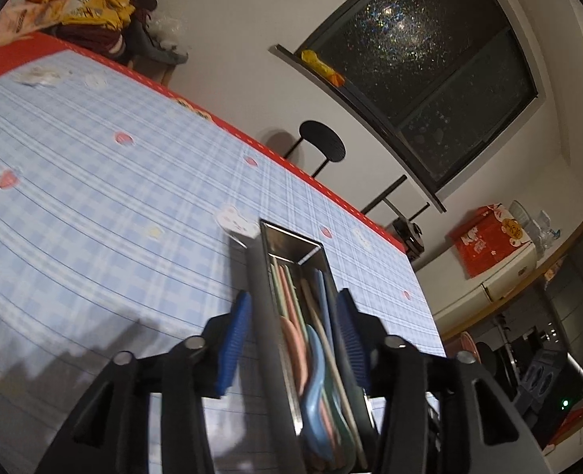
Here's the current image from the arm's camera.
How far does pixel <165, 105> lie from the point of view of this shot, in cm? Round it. Roughly 34 centimeters
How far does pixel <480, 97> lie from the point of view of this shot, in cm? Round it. Roughly 109 centimeters
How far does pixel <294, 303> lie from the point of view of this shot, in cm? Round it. Roughly 26 centimeters
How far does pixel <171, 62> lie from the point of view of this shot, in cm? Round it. Roughly 69 centimeters
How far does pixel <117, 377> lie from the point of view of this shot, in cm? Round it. Roughly 5 centimeters
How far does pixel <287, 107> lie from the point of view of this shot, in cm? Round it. Roughly 108 centimeters
